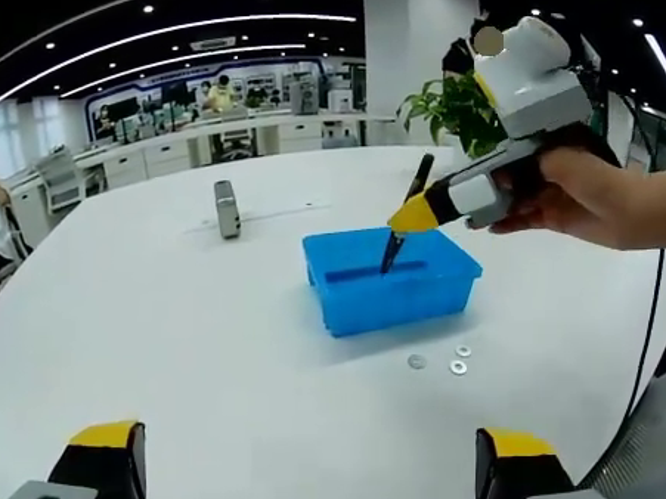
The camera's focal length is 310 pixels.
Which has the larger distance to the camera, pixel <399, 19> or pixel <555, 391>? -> pixel <399, 19>
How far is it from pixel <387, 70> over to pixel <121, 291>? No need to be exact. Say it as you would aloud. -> three hundred twenty-two centimetres
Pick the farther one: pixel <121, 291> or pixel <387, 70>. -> pixel <387, 70>
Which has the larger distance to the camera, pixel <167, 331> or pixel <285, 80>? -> pixel <285, 80>
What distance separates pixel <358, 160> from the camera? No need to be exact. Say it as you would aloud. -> ninety-five centimetres
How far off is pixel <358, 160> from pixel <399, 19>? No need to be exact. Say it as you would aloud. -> two hundred forty-six centimetres
